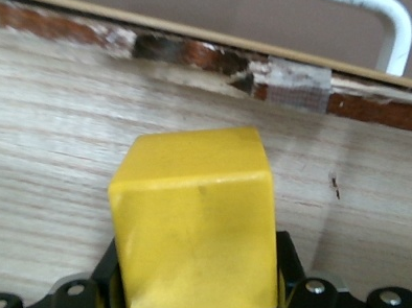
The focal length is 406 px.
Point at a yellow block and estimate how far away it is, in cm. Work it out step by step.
Position in the image: (195, 222)
Edges: (114, 230), (275, 218)
Span in pixels = sqrt((275 - 114)^2 + (230 - 218)^2) = 161 px
Real span: about 4.9 cm
Distance = focal length * real span / span in pixels = 406 * 4.9 / 161 = 12.4 cm
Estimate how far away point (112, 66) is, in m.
0.190
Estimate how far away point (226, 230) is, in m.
0.122
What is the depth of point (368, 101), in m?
0.131
